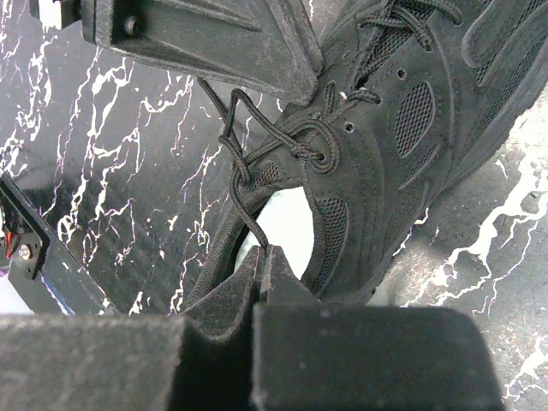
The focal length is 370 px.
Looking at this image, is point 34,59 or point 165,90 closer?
point 165,90

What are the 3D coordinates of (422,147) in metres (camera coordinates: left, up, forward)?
(-0.064, 0.025, 0.157)

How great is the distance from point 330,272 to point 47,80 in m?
0.403

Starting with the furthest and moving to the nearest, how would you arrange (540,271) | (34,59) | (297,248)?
1. (34,59)
2. (540,271)
3. (297,248)

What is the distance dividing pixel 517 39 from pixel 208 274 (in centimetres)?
17.2

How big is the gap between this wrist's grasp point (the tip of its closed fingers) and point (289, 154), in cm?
4.3

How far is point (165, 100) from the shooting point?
12.72 inches

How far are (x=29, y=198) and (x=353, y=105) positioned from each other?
45.7cm

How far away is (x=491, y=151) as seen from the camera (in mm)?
191

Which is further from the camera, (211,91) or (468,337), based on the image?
(211,91)

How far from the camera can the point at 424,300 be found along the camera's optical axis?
22.8cm

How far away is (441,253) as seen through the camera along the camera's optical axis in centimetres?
22.0

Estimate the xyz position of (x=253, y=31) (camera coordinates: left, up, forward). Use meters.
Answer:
(0.007, 0.062, 0.133)

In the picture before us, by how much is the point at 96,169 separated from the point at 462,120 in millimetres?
347

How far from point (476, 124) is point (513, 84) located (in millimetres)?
24

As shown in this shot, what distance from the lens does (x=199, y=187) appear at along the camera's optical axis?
0.314 m

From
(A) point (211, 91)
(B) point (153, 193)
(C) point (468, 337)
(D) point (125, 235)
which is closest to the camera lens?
(C) point (468, 337)

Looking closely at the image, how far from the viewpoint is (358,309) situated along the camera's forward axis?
0.035 m

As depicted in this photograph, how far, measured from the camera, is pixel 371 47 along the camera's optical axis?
15.0cm

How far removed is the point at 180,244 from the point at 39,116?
24.7 centimetres

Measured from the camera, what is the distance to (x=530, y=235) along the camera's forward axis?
19.5cm

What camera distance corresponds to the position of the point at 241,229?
0.599 feet

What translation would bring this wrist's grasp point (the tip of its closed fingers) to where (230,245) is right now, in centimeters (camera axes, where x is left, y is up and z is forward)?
(1.8, -0.1, 3.8)

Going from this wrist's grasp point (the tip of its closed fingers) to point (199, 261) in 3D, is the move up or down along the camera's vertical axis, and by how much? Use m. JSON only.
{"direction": "down", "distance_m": 0.029}

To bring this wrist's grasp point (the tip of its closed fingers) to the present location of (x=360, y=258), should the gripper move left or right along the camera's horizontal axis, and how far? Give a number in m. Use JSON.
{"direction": "right", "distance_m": 0.042}

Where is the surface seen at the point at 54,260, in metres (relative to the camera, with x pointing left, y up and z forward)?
(0.263, -0.066, 0.450)

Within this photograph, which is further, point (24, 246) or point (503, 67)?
point (24, 246)
